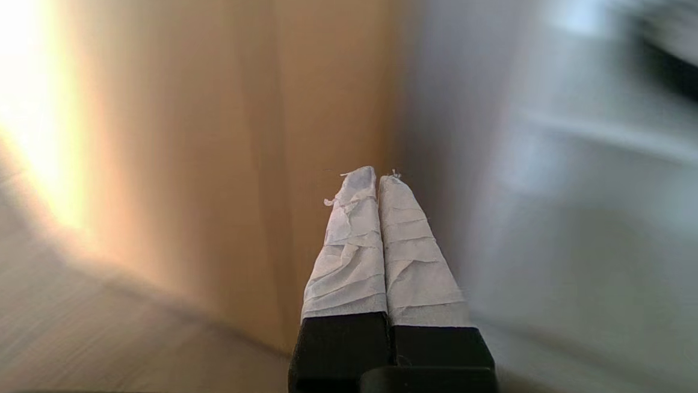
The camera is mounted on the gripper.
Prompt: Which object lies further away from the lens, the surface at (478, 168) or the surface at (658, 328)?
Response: The surface at (658, 328) is the more distant one.

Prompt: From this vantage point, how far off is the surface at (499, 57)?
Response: The depth is 41.8 cm.

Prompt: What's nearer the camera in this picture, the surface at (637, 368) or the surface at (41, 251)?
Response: That would be the surface at (637, 368).

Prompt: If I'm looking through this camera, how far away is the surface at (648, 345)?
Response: The camera is 78.6 cm from the surface at (648, 345).

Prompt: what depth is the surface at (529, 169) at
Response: 103.0 cm from the camera.

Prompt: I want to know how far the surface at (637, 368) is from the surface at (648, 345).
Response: The distance is about 6.5 cm.

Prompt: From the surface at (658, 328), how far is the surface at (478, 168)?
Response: That's roughly 64.8 cm.

